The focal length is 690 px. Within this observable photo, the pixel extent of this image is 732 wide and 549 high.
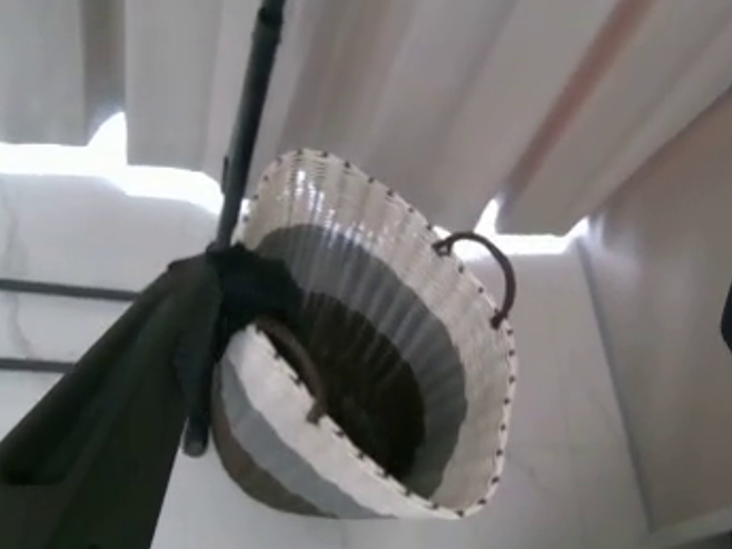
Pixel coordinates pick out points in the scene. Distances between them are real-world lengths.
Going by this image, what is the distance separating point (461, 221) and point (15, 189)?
2.814 feet

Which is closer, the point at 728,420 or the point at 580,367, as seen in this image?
the point at 728,420

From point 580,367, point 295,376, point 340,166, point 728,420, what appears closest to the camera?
point 295,376

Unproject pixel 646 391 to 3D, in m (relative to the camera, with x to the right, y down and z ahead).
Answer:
(0.596, 0.249, 1.415)

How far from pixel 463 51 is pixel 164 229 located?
651 millimetres

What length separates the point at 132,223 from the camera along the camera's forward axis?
1.330 m

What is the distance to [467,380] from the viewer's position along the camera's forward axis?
3.325 ft

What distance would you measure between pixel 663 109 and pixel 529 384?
0.608 m

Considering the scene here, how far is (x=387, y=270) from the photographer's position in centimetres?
109.2

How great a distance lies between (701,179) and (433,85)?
24.00 inches

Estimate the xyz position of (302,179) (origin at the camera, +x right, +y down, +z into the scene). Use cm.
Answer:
(-9.0, -13.7, 100.4)

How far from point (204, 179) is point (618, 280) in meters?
0.928

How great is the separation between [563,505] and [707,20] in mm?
917

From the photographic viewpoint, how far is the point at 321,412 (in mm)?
759

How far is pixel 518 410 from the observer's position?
4.558ft

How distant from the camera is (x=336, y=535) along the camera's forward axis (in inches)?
45.80

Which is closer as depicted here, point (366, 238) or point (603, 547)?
point (366, 238)

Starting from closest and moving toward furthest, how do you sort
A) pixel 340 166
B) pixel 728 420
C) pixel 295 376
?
pixel 295 376
pixel 340 166
pixel 728 420

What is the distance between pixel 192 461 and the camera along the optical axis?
1.147m

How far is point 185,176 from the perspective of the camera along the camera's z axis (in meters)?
1.379

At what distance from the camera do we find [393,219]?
3.292 ft

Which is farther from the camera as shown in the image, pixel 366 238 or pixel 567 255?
pixel 567 255

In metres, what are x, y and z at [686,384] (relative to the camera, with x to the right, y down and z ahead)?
(0.639, 0.220, 1.318)
